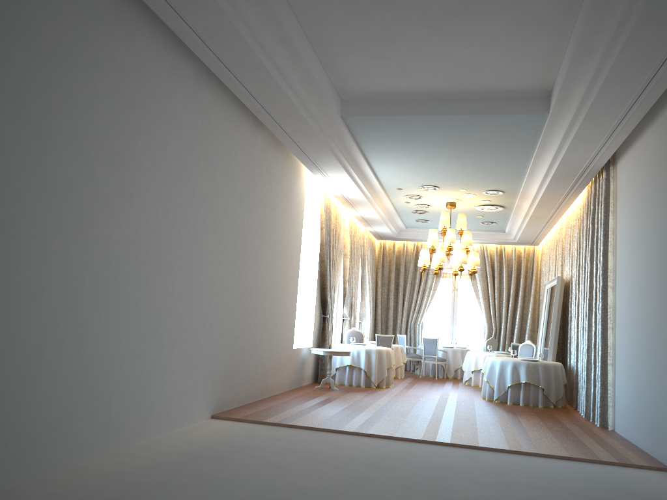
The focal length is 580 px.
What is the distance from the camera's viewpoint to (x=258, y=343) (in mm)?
9088

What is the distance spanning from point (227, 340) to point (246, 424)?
119cm

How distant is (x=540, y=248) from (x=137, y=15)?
1492cm

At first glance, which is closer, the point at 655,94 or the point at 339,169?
the point at 655,94

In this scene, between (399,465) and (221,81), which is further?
(221,81)

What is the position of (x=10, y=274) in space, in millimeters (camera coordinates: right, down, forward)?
(-2304, 174, 4115)

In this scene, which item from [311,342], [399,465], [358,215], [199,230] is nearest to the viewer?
[399,465]

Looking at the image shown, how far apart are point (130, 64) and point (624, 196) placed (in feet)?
23.2

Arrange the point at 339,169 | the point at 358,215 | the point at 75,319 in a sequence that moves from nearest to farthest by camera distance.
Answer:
the point at 75,319, the point at 339,169, the point at 358,215

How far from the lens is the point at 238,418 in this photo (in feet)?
24.3

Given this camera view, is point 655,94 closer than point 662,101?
Yes

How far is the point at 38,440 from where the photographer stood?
4.45 metres

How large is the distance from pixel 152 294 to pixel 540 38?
5011 millimetres

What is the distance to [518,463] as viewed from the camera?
20.2 feet

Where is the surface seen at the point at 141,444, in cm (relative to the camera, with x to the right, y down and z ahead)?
(-193, 195, 578)

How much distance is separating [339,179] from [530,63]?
15.9ft

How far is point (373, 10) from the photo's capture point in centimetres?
602

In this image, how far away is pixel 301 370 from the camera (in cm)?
1153

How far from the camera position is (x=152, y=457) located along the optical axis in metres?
5.30

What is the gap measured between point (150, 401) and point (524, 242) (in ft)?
44.3

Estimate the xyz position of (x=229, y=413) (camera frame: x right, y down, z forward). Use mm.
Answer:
(-1389, 2191, 7724)

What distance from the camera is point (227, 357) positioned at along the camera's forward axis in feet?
25.9

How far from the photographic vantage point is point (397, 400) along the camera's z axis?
34.0ft
